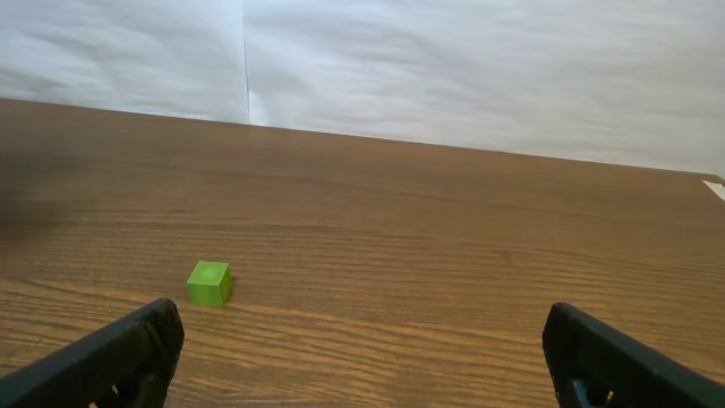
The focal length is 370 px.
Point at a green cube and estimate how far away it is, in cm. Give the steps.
Pixel: (210, 279)
Edge pixels: (207, 306), (211, 262)
Span in pixels = √((211 - 207)² + (306 - 262)²) = 44 px
Actual span ≈ 3.6 cm
Depth = focal length · actual span / span in pixels = 370 · 3.6 / 44 = 30.3 cm
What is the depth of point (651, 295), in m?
0.366
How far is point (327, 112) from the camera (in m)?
0.616
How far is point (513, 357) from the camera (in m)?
0.291
